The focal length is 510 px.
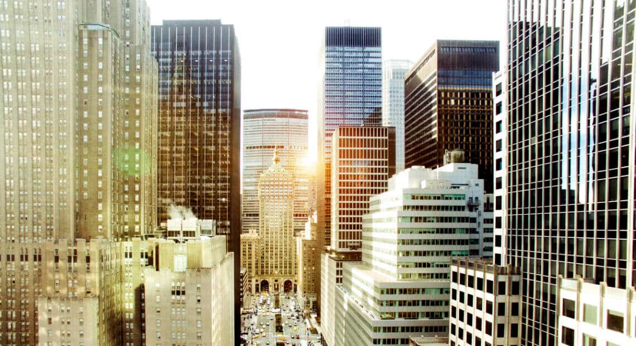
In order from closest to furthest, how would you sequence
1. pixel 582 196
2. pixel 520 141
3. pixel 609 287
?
pixel 609 287
pixel 582 196
pixel 520 141

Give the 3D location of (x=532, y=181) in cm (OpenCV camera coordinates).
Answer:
(3123, 122, 7362)

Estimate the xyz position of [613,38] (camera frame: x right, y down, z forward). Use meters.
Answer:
(33.97, -15.53, 58.16)

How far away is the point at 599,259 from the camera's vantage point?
58844 millimetres

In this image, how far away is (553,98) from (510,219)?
2042cm

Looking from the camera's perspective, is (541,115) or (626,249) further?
(541,115)

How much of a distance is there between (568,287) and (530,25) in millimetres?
39452

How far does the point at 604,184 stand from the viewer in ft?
194

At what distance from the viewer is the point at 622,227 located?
55938 millimetres

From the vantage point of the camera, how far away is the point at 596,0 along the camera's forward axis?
61.2 m

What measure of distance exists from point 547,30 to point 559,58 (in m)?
5.78

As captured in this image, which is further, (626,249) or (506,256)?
(506,256)

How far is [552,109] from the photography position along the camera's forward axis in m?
68.8

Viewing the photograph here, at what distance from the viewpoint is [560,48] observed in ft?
221

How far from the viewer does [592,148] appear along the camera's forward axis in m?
61.1

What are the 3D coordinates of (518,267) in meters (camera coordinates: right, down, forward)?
(29.75, 14.07, 75.00)

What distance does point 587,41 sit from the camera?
62.8 meters

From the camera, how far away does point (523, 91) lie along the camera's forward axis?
250 feet

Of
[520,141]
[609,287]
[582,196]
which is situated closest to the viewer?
[609,287]

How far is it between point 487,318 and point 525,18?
150ft

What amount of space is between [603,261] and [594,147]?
44.4ft

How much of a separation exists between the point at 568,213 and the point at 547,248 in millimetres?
6716

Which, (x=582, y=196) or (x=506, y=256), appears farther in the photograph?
(x=506, y=256)
